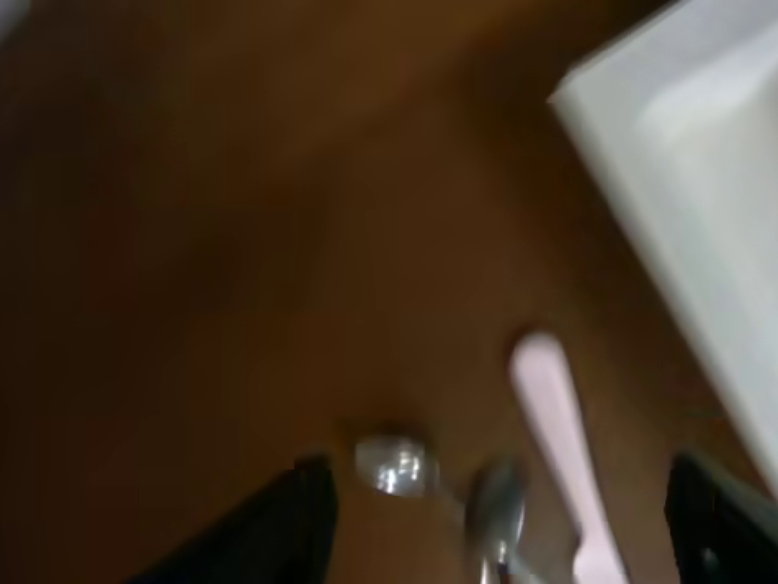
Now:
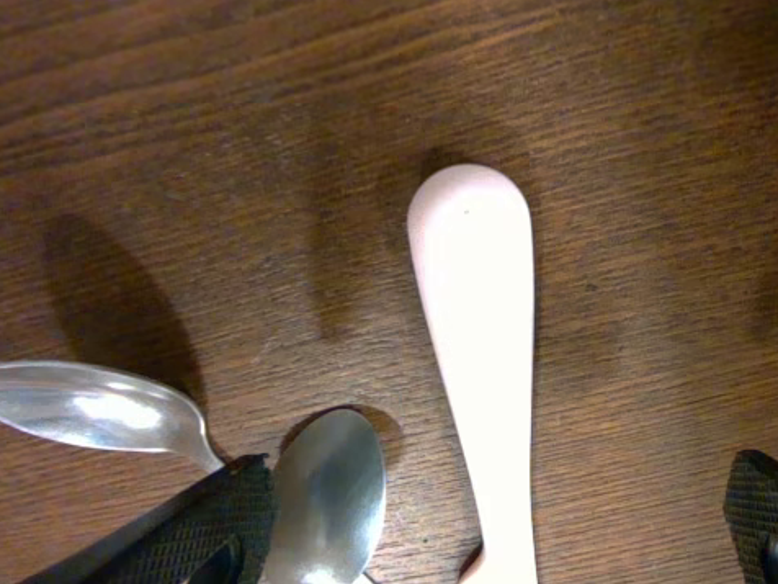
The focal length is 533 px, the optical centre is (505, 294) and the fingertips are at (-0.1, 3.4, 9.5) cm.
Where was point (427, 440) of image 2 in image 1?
[541, 474]
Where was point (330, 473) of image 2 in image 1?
[499, 501]
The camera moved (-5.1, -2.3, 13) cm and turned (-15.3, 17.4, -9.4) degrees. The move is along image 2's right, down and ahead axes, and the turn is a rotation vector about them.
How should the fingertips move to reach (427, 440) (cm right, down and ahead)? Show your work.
In image 1: (541, 474)
Lens distortion: small
With the camera's turn undone = (541, 474) rotated by (15.3, -17.4, 9.4) degrees = (361, 318)
Parallax in y = 318 − 440 = -122 px
Pixels from centre = 318 − 294 = 24 px
Depth = (focal length × move down − pixels from centre × move ahead) ÷ parallax = (533 × (-2.3) − 24 × 13) ÷ (-122) = (-1225.9 − 312) ÷ (-122) = -1537.9 ÷ (-122) = 12.6 cm
Right of the camera = (x − centre x) × depth ÷ focal length = (427 − 505) × 12.6 ÷ 533 = -1.8 cm
Down from the camera = (y − centre y) × depth ÷ focal length = (440 − 294) × 12.6 ÷ 533 = 3.5 cm
Offset = (right, down, depth) − fingertips = (-1.8, 3.5, 12.6) − (-0.1, 3.4, 9.5) = (-1.7, 0.1, 3.1) cm
Would the fingertips close on that exact spot? no
